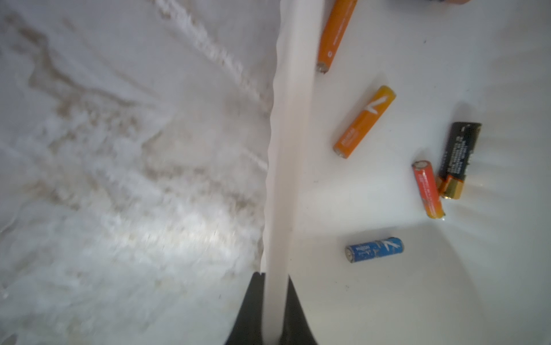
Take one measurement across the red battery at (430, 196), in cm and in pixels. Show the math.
True size ≈ 4.5 cm
Edges: (420, 160), (436, 218)
Size in pixels = √((436 − 420)² + (218 − 160)²) = 60 px
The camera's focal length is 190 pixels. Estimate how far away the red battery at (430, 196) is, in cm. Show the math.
Depth = focal length × true size ÷ size in pixels = 190 × 4.5 ÷ 60 = 14.2 cm
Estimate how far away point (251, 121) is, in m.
0.141
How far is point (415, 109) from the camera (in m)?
0.130
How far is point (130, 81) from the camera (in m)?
0.125
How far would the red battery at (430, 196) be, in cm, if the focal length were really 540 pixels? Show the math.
Depth = focal length × true size ÷ size in pixels = 540 × 4.5 ÷ 60 = 40.5 cm
